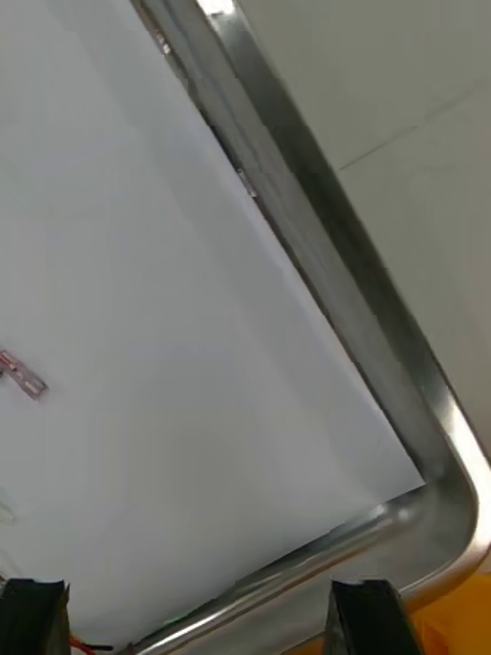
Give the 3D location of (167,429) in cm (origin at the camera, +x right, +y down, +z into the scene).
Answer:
(-3.1, 4.0, 23.1)

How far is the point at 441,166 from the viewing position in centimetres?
22.0

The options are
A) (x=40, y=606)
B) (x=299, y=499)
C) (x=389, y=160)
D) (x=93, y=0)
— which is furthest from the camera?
(x=299, y=499)

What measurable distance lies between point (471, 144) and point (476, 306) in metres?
0.062

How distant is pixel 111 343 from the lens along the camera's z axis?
0.222 m

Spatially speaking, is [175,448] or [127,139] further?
[175,448]

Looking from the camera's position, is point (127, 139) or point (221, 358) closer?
point (127, 139)

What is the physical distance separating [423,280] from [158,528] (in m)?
0.146

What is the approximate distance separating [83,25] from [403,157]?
0.123 metres

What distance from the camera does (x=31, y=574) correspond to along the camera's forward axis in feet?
0.790

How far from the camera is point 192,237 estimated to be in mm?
216

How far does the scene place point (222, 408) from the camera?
0.760 feet

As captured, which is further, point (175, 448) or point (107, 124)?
point (175, 448)

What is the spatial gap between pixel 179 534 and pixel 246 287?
0.106m

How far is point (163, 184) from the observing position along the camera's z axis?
0.689 feet

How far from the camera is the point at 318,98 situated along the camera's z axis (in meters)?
0.210

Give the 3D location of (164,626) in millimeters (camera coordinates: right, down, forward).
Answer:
(-35, 129, 251)

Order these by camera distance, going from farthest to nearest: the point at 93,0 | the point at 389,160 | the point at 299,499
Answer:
the point at 299,499 → the point at 389,160 → the point at 93,0

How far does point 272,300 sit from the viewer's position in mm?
224

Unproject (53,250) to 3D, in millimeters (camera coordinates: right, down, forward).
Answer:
(-71, -29, 211)

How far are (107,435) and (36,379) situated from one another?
36 millimetres

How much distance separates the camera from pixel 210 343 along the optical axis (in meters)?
0.226
